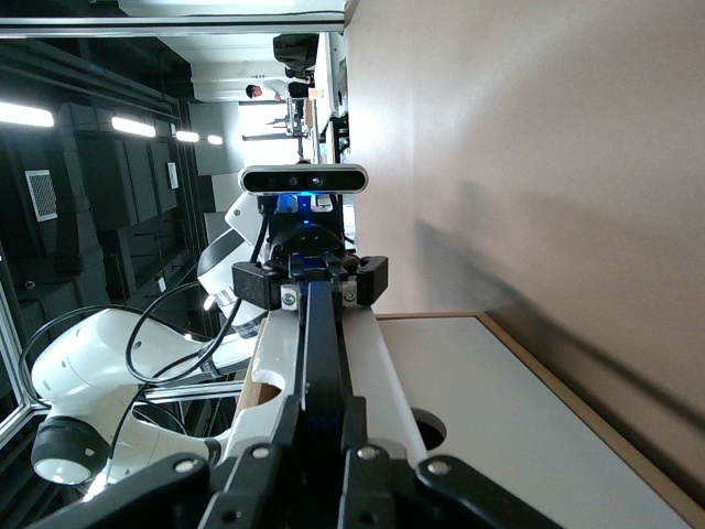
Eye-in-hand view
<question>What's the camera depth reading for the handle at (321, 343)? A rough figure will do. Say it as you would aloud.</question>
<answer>eighteen centimetres</answer>
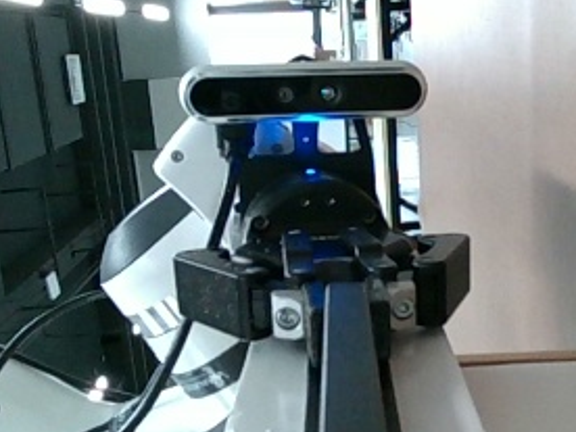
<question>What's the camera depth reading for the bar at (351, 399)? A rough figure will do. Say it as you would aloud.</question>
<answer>eighteen centimetres</answer>
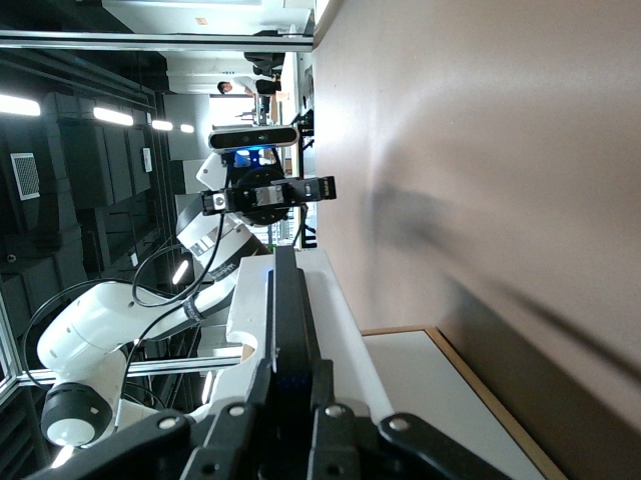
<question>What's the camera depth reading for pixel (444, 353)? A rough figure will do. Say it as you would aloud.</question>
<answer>thirty-nine centimetres</answer>
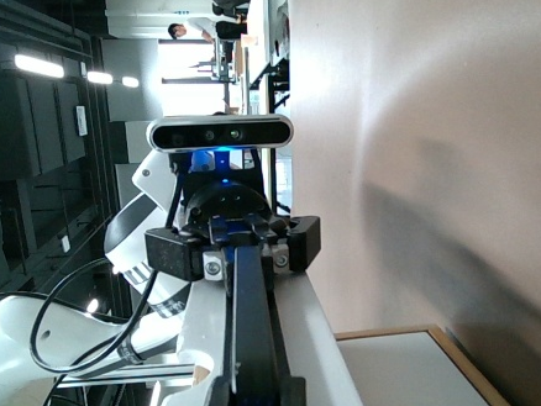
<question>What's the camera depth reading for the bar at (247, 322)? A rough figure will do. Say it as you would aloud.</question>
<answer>seventeen centimetres</answer>
